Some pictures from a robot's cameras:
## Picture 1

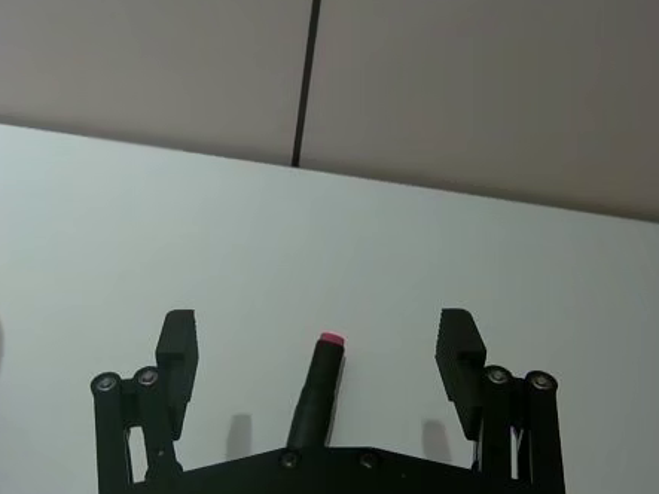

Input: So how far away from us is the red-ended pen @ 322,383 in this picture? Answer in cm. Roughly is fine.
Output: 26 cm
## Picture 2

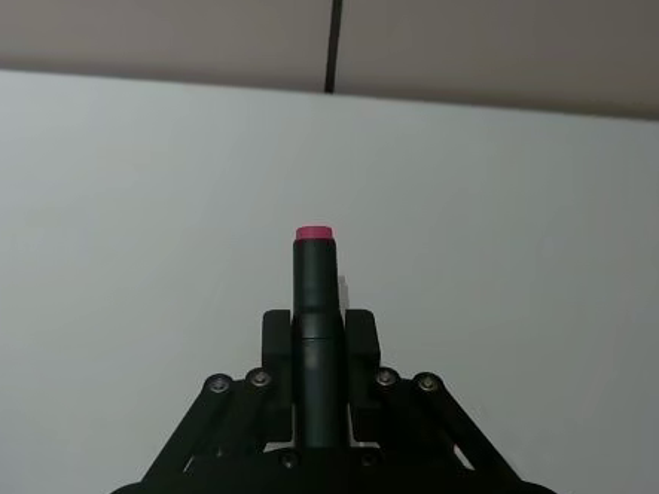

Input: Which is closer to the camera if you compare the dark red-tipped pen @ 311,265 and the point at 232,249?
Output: The dark red-tipped pen @ 311,265
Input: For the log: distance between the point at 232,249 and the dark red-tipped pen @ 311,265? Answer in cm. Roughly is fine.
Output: 8 cm
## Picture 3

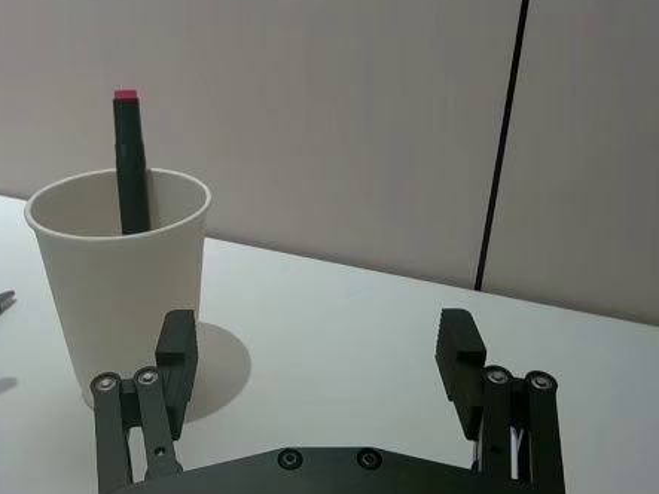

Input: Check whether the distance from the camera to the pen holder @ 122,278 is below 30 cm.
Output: Yes
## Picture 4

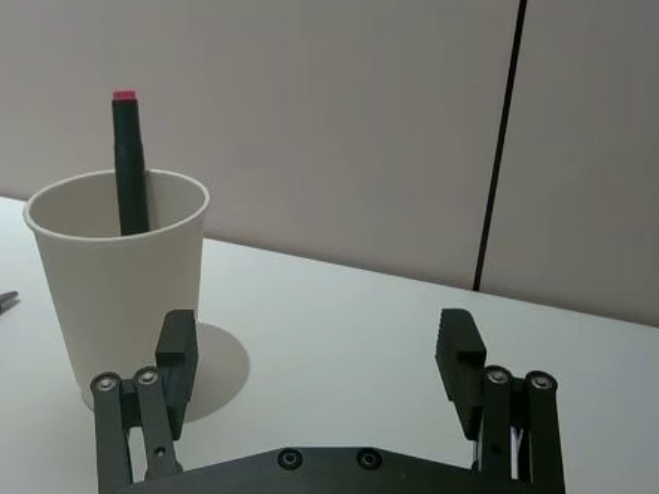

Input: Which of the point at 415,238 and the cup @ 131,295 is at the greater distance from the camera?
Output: The point at 415,238
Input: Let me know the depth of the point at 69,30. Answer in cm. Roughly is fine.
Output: 45 cm
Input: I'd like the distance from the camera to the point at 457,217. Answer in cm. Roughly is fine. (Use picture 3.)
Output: 43 cm
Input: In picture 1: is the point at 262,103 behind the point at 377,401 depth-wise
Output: Yes
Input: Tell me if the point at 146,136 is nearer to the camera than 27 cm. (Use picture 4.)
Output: No
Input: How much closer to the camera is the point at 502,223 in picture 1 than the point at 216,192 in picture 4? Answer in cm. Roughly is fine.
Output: 12 cm
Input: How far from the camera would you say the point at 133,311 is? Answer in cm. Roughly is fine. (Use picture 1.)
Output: 28 cm
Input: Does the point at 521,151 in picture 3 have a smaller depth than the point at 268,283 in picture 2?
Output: No
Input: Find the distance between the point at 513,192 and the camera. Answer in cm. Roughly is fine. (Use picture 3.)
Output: 41 cm
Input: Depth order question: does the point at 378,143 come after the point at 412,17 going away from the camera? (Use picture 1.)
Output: Yes
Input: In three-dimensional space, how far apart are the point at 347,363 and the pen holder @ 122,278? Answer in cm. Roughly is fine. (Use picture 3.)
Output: 16 cm
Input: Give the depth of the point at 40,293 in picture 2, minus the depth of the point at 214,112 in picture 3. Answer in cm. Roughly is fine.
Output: -23 cm
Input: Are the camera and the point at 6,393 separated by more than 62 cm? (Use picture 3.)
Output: No
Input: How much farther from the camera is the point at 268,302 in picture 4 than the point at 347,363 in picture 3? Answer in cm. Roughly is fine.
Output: 5 cm
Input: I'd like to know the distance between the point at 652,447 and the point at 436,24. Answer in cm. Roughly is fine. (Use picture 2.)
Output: 18 cm
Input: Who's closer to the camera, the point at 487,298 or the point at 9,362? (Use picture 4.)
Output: The point at 9,362
